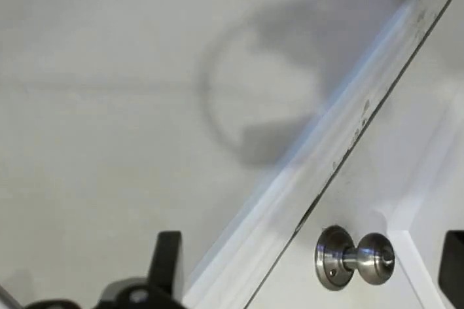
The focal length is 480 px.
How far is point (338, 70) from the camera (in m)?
0.539
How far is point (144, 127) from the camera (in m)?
0.358
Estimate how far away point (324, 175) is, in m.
0.500
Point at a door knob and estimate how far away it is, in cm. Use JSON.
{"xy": [343, 256], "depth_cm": 50.8}
